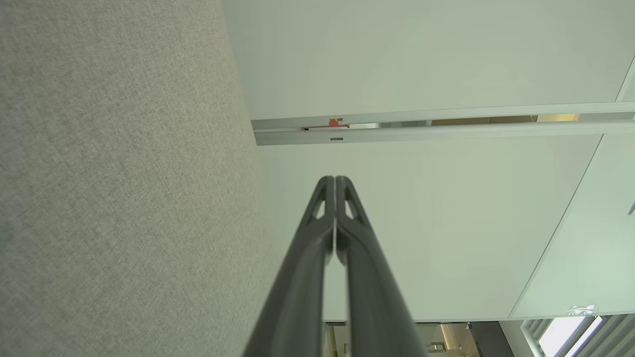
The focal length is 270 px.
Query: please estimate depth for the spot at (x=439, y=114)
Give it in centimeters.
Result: It's 69.8 cm away.
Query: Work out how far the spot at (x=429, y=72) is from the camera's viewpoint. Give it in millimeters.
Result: 643 mm, roughly.
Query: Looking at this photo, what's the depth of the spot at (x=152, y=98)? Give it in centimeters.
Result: The depth is 20.0 cm.
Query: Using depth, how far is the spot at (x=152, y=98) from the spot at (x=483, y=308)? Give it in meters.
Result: That's roughly 1.438 m.
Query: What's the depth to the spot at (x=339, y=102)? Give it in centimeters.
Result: It's roughly 70.3 cm from the lens.
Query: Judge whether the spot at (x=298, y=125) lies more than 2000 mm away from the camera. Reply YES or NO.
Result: NO.
